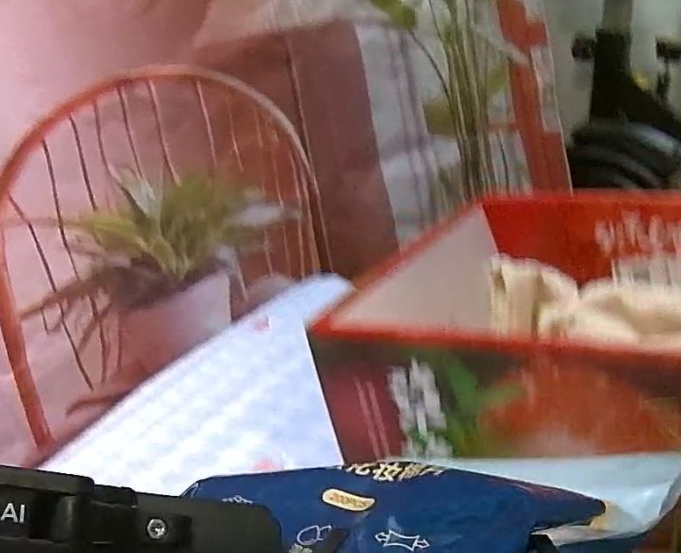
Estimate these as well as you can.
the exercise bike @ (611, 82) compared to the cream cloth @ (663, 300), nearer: the cream cloth
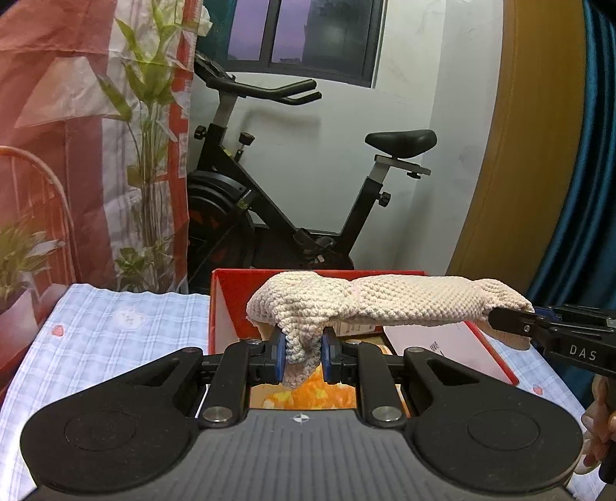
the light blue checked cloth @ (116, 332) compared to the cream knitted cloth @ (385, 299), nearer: the cream knitted cloth
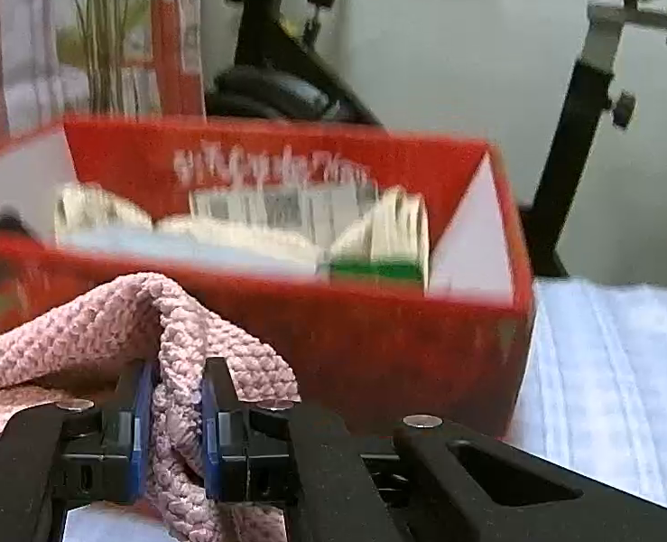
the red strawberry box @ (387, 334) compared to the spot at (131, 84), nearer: the red strawberry box @ (387, 334)
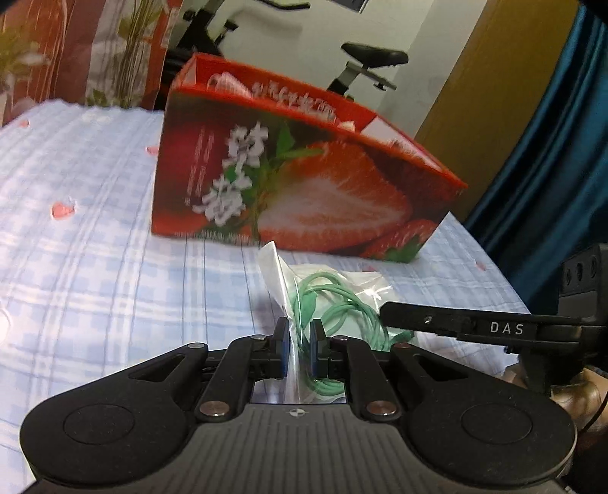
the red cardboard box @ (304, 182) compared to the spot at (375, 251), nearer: the red cardboard box @ (304, 182)
